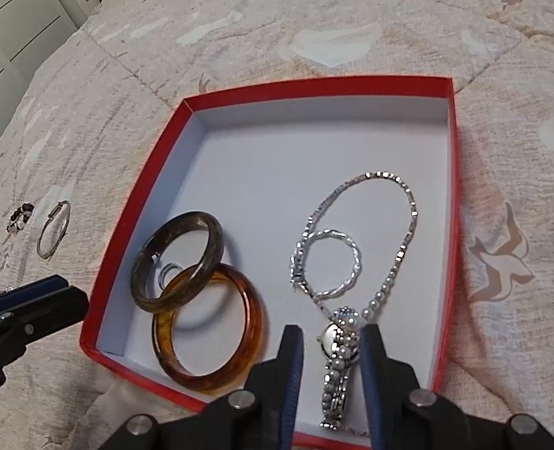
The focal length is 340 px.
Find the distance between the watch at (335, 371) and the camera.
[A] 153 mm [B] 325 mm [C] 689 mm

[A]

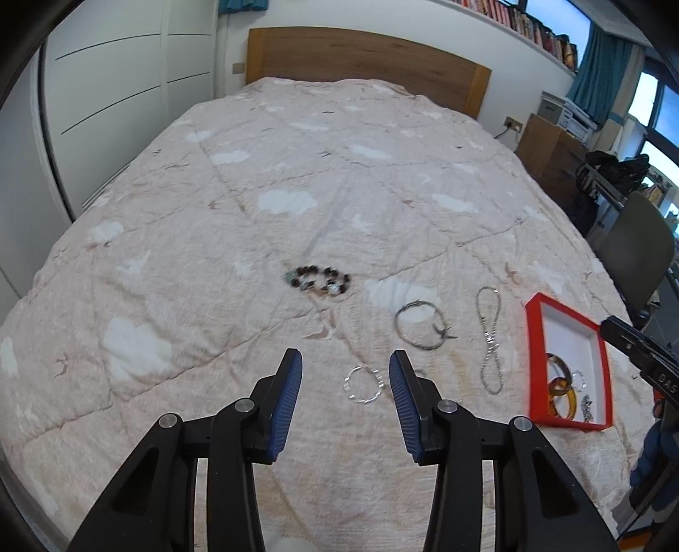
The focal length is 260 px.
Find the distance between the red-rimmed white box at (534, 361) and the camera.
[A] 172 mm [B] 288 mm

[B]

